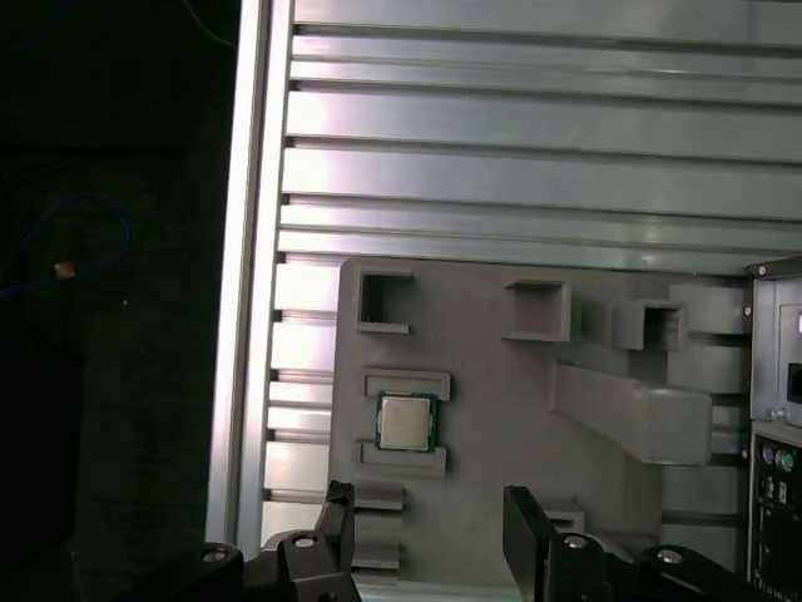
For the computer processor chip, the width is four centimetres.
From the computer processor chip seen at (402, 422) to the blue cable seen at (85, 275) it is one hundred twenty centimetres.
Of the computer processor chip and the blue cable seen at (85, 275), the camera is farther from the blue cable.
